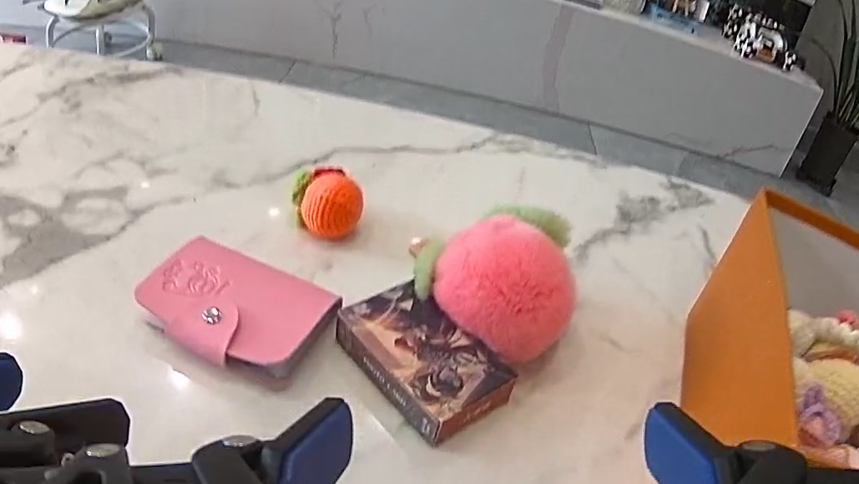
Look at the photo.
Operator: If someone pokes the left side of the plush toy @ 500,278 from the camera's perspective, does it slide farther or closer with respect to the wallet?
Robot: farther
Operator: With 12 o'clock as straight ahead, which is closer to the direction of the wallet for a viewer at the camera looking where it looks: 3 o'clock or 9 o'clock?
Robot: 9 o'clock
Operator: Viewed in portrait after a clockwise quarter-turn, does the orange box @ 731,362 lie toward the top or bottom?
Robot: bottom
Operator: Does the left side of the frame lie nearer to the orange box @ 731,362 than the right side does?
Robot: no
